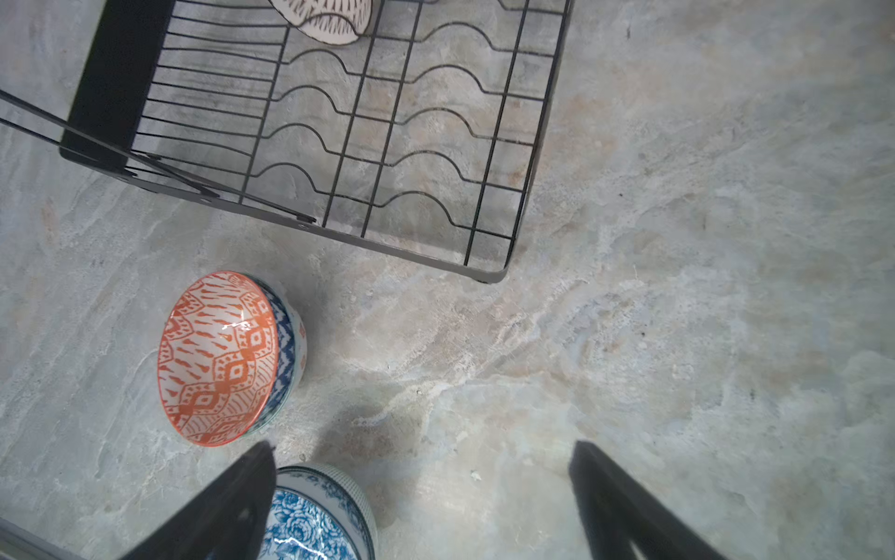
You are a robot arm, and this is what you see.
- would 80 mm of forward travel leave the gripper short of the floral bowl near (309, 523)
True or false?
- false
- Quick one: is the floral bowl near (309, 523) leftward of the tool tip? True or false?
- true
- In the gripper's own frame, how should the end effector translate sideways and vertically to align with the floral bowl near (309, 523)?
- left: 72 mm, then down: 119 mm
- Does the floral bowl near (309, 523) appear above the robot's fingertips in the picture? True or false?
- false
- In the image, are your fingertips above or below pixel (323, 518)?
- above
